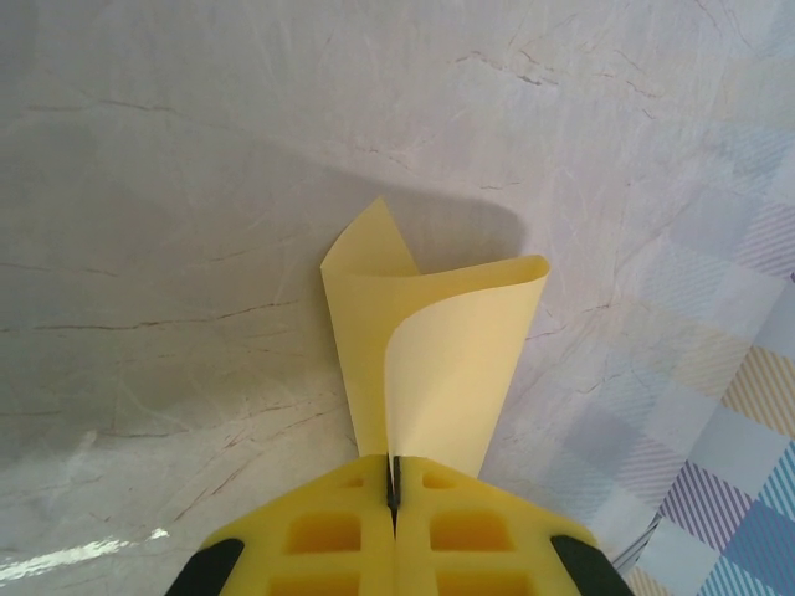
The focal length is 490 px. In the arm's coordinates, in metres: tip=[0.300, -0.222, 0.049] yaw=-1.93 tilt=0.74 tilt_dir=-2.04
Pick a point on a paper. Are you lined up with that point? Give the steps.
Paper: at (429, 344)
Going straight down, the gripper lands at: (301, 401)
Gap right in the image ≈ 0.027 m
Gap up in the image ≈ 0.010 m
Image right, in the arm's axes = (cos(yaw), sin(yaw)) = (cos(-1.93), sin(-1.93)) = (-0.352, -0.936)
Image up, in the arm's axes = (-sin(yaw), cos(yaw)) = (0.936, -0.352)
Move = gap right × image right + gap up × image up = 0.027 × (-0.352, -0.936) + 0.010 × (0.936, -0.352) = (0.000, -0.029) m
New position = tip + move = (0.300, -0.222) + (0.000, -0.029) = (0.300, -0.251) m
Distance to move = √(0.000² + (-0.029)²) = 0.029 m
Lined up (within 0.02 m)? 0.029 ≥ 0.02, so no
